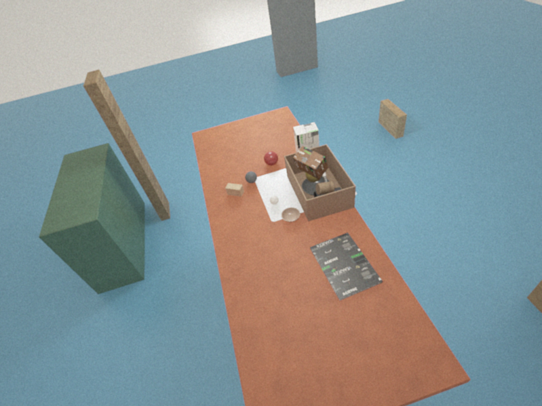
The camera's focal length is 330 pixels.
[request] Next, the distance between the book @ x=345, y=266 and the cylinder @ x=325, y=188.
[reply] ~1 ft
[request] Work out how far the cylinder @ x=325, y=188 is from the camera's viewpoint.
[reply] About 4 ft.
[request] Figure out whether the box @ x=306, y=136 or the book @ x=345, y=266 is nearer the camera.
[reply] The book sits closer.
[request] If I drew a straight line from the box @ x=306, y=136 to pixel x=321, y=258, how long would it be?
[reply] It comes to 2 ft.
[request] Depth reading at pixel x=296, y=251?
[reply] Roughly 4 ft from the viewpoint.
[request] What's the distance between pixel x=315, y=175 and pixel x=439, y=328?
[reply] 4 ft
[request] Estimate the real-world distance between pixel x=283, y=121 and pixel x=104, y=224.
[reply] ~4 ft
